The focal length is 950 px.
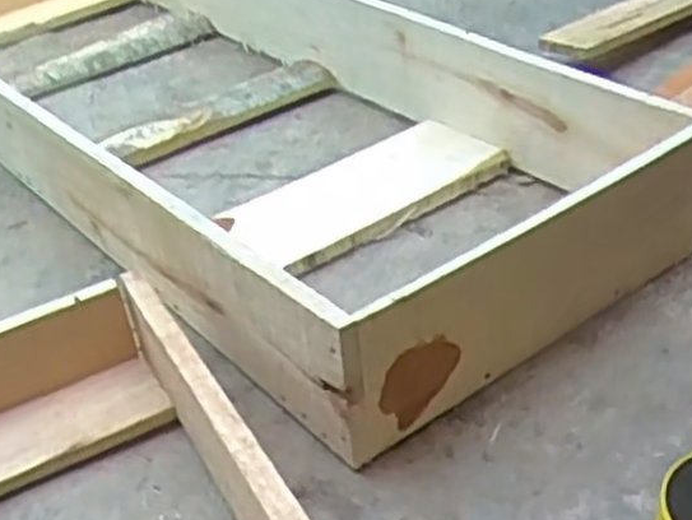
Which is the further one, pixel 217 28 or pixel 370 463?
pixel 217 28

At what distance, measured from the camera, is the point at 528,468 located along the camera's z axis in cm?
77.2

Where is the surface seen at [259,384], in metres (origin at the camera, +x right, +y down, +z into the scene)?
(-0.080, 0.115, 0.878)

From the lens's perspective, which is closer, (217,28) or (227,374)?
(227,374)

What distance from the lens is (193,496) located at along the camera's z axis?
786 millimetres

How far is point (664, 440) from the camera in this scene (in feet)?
2.552

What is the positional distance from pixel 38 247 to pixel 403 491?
1.893 feet

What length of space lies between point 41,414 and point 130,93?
714mm

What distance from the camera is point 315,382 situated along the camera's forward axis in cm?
77.1

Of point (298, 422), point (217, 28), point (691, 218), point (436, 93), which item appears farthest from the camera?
point (217, 28)

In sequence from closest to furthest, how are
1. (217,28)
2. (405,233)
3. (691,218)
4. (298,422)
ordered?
(298,422) → (691,218) → (405,233) → (217,28)

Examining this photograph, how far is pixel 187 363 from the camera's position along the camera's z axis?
0.765 m

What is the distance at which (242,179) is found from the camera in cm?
122.7

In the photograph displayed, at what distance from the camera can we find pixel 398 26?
1198 millimetres

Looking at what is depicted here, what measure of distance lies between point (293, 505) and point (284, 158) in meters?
0.692

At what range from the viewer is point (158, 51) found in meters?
1.532

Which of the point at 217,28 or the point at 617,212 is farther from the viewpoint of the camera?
the point at 217,28

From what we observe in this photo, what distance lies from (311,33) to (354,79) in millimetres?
104

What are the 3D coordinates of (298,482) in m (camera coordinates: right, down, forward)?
(-0.039, 0.184, 0.781)

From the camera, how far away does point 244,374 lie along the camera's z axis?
0.892 m

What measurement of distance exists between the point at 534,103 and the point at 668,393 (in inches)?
15.27

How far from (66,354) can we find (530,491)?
0.431m

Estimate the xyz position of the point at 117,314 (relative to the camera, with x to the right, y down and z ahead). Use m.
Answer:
(-0.209, 0.050, 0.880)
